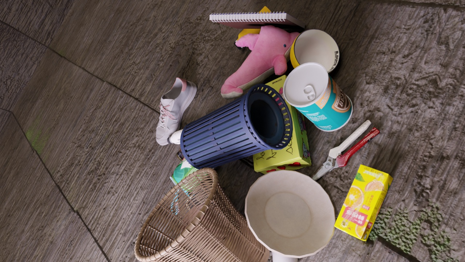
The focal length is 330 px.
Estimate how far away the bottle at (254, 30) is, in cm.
101.6
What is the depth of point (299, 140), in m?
0.773
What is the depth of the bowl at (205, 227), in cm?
84.4
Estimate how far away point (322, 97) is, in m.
0.678
